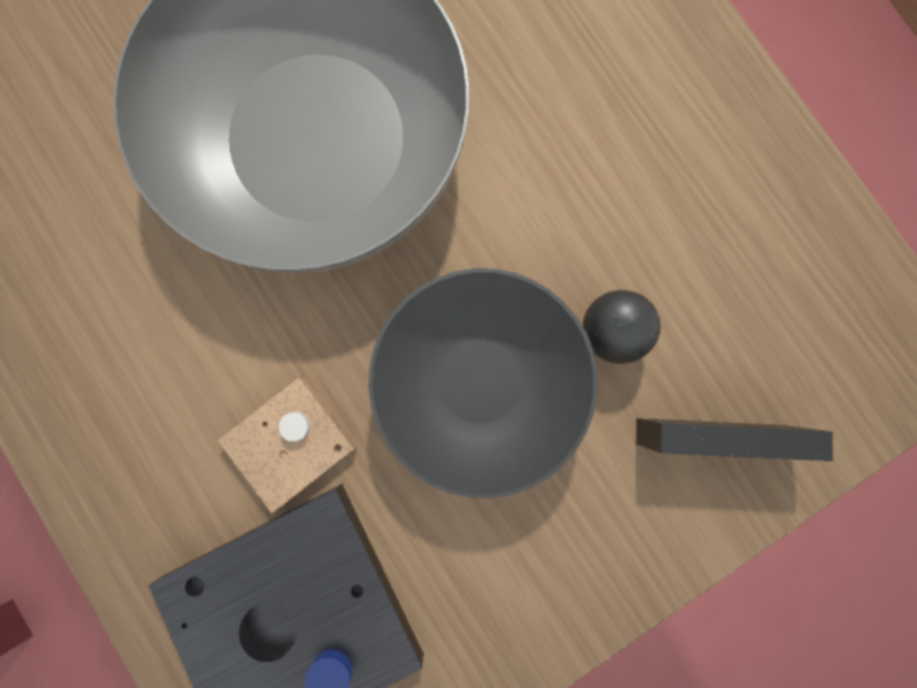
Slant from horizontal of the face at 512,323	41 deg
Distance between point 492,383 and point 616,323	10.7cm
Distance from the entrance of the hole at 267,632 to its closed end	1.5cm
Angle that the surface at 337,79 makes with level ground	0 deg
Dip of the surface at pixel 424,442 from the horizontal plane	51 deg
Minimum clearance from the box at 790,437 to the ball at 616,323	4.6cm
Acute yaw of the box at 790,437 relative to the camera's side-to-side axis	3 deg
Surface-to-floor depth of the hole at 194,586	0.8cm
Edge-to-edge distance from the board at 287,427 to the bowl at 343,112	8.2cm
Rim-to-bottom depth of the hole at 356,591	0.9cm
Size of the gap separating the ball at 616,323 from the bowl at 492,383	1.0cm
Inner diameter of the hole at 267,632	4.3cm
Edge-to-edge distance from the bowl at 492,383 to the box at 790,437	5.0cm
